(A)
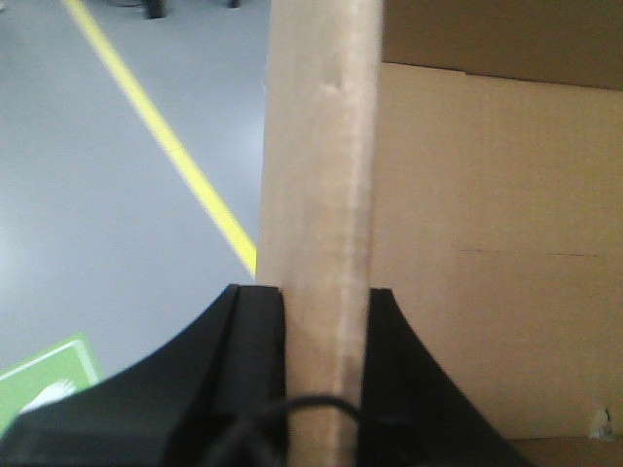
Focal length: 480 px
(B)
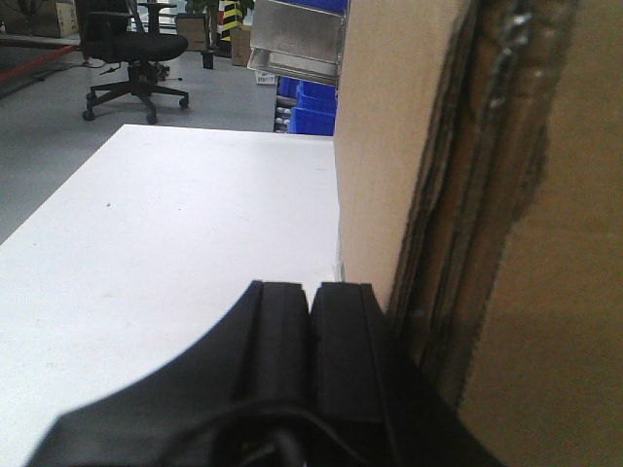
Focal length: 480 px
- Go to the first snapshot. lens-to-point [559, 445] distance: 31.0 cm
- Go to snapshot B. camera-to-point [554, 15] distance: 6.6 cm
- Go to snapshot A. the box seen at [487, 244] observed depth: 33.6 cm
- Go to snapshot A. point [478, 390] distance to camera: 31.4 cm
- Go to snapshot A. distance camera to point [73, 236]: 128.6 cm
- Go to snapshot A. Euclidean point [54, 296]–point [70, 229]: 19.8 cm
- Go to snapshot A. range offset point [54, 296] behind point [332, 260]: 109.1 cm
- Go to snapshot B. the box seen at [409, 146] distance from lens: 10.5 cm
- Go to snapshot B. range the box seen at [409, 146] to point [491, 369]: 4.9 cm
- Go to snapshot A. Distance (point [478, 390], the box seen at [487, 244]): 9.7 cm
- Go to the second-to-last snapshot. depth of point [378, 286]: 31.7 cm
